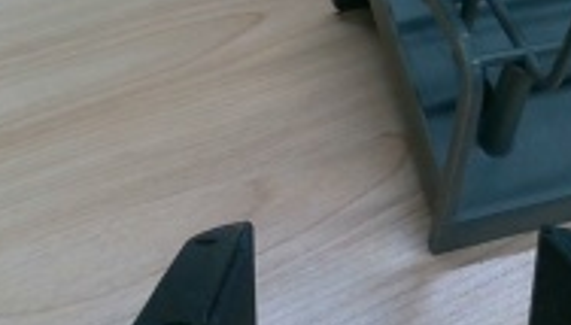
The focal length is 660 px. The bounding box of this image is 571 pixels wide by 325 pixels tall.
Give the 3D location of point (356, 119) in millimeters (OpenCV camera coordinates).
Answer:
(21, -12, 188)

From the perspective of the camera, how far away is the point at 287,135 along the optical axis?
18.5 cm

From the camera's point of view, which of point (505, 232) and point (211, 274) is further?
point (505, 232)

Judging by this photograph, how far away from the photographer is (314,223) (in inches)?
6.60

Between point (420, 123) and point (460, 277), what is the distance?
0.129 ft

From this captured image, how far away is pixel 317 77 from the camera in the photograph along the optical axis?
0.652 ft

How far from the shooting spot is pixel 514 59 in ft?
0.445

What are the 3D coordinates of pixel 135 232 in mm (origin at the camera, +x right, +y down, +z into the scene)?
(-38, 18, 167)

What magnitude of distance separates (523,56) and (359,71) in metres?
0.069

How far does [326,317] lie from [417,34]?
0.248 feet

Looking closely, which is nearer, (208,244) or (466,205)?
(208,244)

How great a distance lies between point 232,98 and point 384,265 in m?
0.068

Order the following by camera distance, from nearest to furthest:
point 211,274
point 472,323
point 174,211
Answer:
1. point 211,274
2. point 472,323
3. point 174,211

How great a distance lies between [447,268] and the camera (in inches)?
6.25

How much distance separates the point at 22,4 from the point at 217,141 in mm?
85

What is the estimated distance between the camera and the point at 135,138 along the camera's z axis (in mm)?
186

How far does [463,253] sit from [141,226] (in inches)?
3.21

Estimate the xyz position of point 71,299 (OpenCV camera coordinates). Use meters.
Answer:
(-0.050, 0.033, 0.156)

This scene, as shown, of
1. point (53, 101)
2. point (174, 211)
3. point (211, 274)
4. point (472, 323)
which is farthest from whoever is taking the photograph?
point (53, 101)

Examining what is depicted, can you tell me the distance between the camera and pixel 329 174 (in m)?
0.177

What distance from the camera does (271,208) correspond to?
0.561ft

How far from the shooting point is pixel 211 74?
0.200 meters

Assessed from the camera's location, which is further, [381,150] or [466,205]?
[381,150]
